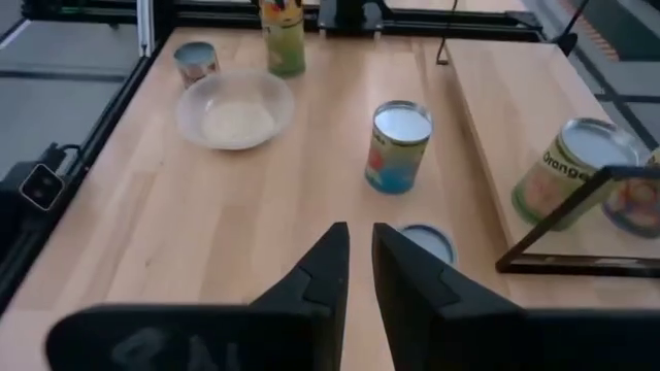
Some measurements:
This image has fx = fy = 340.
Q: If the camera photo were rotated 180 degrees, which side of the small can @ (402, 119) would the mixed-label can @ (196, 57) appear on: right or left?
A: right
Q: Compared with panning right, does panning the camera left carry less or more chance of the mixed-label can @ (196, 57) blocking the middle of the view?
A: more
